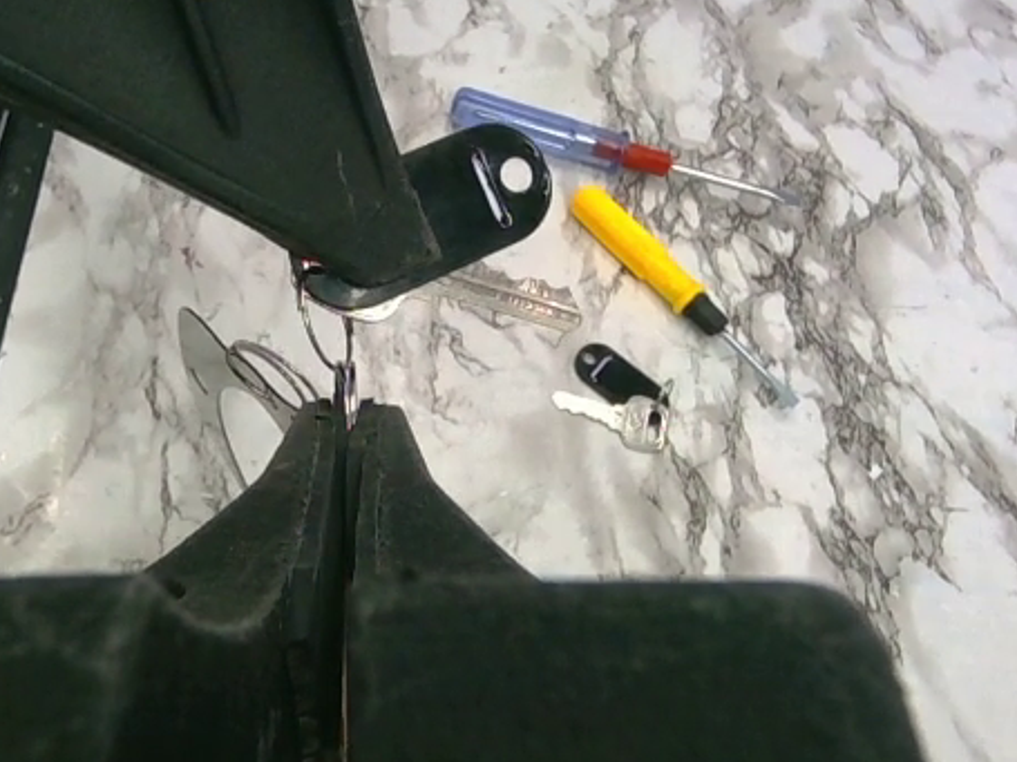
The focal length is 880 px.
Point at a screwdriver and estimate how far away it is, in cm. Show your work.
Position in the image: (597, 211)
Endpoints: (577, 193), (794, 396)
Size in pixels = sqrt((794 - 577)^2 + (396 - 193)^2) = 297 px
True size: about 14.4 cm
Distance from the camera = focal length * true size / size in pixels = 880 * 14.4 / 297 = 42.7 cm
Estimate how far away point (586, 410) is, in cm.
40.0
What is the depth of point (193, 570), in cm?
7.8
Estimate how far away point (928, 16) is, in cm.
59.5
